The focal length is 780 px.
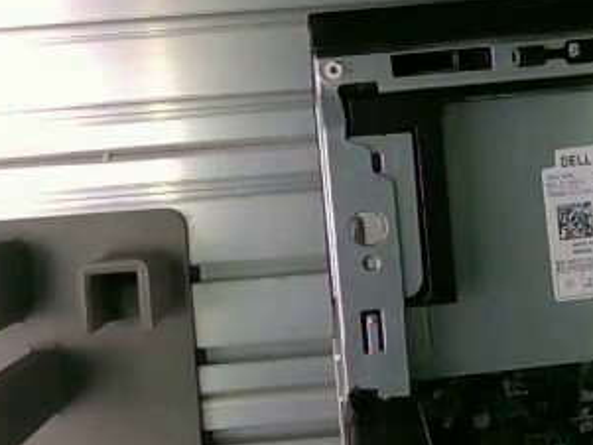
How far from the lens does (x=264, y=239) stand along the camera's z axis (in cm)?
37.5

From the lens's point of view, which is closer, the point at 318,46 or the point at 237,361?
the point at 318,46

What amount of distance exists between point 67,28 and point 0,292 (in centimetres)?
12.6

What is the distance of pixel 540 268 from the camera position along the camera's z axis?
0.215 metres

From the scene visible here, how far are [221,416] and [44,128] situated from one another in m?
0.160

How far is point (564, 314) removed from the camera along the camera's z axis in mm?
216

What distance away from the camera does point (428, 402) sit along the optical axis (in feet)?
1.190

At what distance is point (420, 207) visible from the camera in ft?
0.667

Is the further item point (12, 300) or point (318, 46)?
point (12, 300)

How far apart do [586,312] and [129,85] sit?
0.242 m

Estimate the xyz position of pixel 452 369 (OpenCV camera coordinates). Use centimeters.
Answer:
(4.4, 4.1, 21.8)

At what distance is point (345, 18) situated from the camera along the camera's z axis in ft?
0.658

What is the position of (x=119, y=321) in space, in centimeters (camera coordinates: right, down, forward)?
(-8.2, 4.6, 37.4)

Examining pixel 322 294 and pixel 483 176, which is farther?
pixel 322 294

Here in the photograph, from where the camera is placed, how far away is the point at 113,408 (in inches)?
14.85

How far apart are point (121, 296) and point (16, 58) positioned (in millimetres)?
124

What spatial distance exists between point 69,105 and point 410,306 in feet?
0.756

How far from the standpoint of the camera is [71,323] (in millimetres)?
375

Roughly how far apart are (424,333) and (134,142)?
0.206 meters

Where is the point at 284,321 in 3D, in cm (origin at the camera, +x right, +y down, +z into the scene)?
(-0.5, 4.7, 37.7)

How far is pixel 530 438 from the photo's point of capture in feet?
1.174
